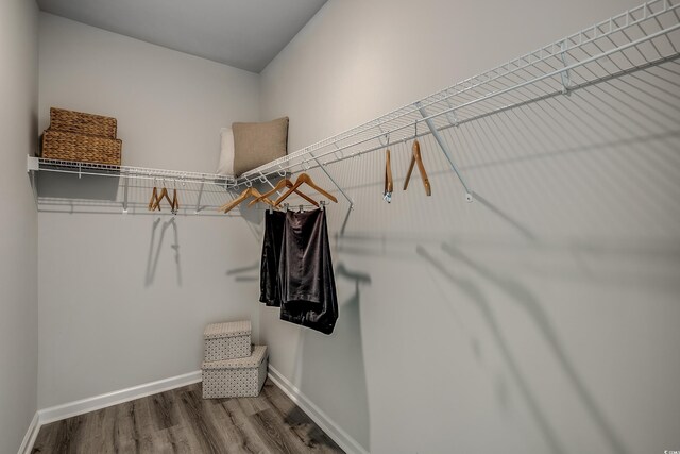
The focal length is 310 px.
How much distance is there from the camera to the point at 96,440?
1875 millimetres

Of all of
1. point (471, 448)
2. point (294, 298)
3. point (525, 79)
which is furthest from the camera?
point (294, 298)

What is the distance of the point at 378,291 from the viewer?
5.25 ft

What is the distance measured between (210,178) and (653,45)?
2.55m

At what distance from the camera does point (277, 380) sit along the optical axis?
252 centimetres

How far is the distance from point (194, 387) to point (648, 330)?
2.76 m

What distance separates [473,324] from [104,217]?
8.10ft

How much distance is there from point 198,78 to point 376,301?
2353 mm

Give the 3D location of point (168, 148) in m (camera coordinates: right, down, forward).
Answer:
(-1.35, -0.62, 2.47)

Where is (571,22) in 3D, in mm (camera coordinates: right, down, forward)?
(672, -593, 913)

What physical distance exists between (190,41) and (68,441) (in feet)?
9.13

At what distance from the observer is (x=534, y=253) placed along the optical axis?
100 centimetres

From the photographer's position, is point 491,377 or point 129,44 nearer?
point 491,377

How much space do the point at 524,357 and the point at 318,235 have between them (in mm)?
995

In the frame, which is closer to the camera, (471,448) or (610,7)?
(610,7)

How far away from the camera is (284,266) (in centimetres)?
173

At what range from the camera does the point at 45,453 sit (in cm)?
177

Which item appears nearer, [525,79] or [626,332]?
[626,332]

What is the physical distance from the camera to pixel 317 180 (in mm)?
2064

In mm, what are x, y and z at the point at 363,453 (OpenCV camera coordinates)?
(128, 1215, 1687)

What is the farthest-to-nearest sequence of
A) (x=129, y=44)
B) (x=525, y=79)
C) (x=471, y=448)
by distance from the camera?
(x=129, y=44), (x=471, y=448), (x=525, y=79)

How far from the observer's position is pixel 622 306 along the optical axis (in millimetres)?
842

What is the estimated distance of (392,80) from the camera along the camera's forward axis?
1.51 meters
